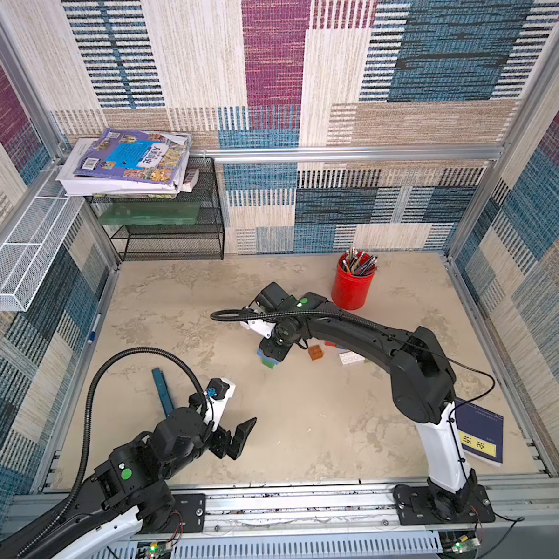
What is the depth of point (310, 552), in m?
0.71
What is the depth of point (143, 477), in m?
0.54
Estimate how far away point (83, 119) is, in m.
0.89
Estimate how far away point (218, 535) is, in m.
0.73
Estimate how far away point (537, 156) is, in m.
0.87
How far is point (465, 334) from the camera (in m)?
1.04
